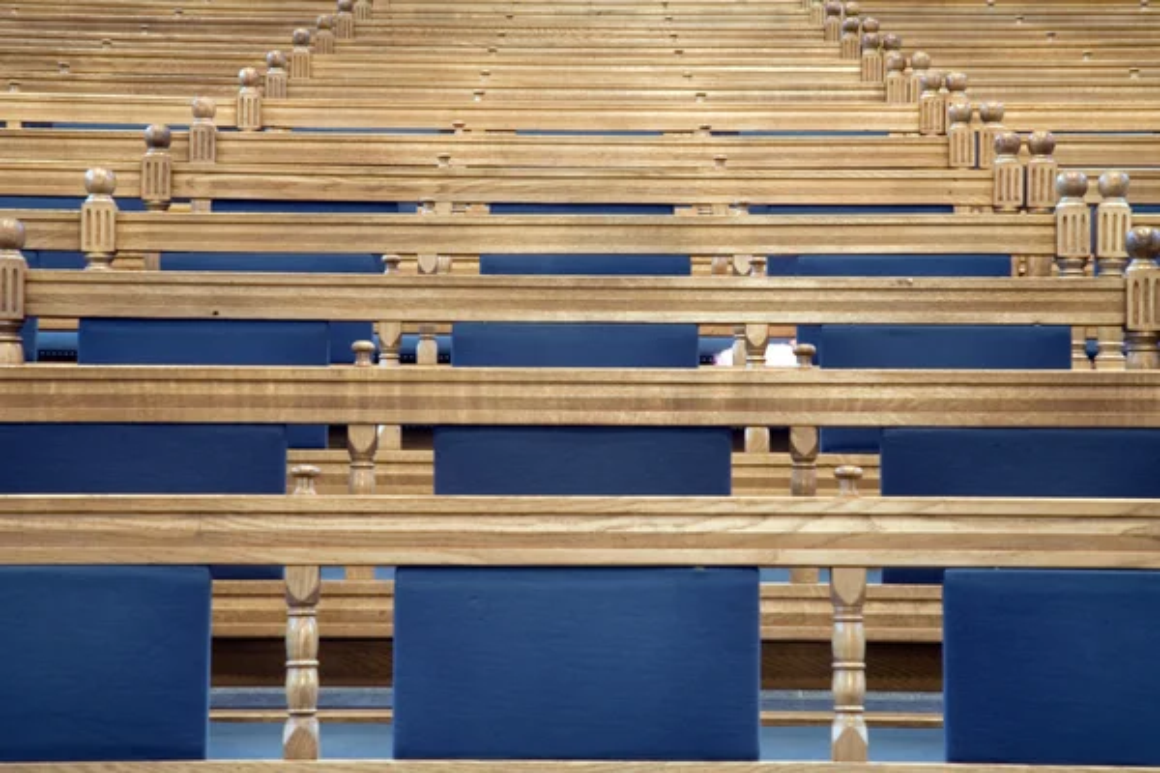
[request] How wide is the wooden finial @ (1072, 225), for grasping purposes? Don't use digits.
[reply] Six centimetres
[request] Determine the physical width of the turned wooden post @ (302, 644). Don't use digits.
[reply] Four centimetres
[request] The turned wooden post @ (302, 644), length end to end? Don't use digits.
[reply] Thirty-three centimetres
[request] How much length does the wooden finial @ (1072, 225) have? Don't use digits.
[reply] Nineteen centimetres
